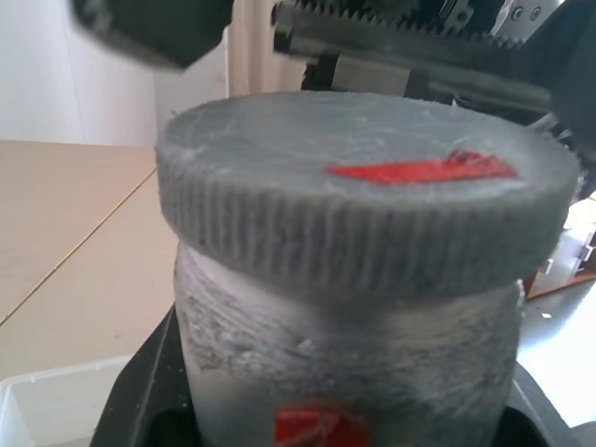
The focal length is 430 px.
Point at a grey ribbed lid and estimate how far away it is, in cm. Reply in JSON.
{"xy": [249, 194], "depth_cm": 5.0}
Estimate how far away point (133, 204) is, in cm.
54.2
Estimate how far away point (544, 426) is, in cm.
6.2
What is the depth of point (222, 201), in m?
0.052
